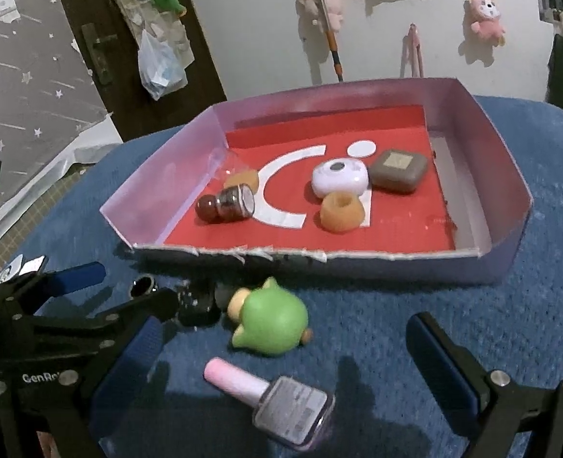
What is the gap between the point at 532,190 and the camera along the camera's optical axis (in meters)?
0.198

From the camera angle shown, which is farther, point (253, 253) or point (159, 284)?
point (159, 284)

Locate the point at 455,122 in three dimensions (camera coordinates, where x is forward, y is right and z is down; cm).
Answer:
(27.3, 19.3, -11.9)

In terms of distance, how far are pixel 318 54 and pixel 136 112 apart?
899mm

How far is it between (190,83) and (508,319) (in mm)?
1504

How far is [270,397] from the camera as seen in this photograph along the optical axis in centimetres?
13.2

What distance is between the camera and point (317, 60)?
1.302m

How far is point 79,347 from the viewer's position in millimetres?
101

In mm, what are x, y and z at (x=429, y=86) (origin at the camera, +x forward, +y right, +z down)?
(270, 162, -156)

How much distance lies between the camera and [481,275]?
0.492ft

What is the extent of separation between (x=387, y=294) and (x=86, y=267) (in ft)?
0.748

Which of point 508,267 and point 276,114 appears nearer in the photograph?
point 508,267

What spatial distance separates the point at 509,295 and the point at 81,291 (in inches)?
15.13

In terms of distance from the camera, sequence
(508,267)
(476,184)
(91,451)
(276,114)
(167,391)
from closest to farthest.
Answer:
(91,451), (508,267), (167,391), (476,184), (276,114)

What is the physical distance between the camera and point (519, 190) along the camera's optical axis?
0.405ft

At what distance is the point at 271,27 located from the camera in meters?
1.231

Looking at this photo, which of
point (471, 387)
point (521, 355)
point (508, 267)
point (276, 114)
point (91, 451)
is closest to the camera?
point (91, 451)

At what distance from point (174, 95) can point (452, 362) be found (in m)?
1.396

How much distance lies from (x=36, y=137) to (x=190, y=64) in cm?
90.7

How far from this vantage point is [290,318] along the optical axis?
15.4 centimetres

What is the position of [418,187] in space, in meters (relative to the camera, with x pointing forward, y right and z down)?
(0.237, 0.119, -0.036)

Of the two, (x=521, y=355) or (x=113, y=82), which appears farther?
(x=113, y=82)

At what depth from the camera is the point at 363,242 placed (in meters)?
0.213
